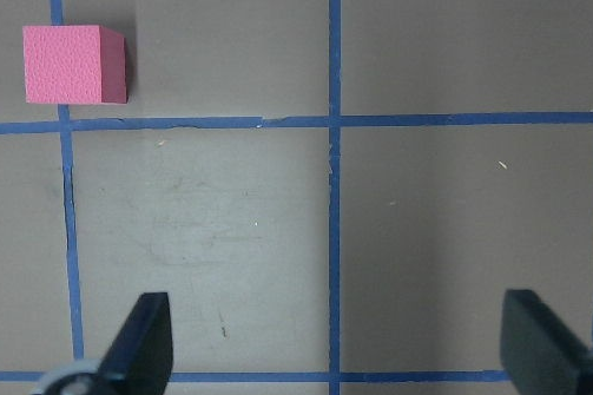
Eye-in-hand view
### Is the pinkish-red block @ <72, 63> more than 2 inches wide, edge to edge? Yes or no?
yes

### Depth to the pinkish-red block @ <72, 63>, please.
I'd say 16.8 inches.

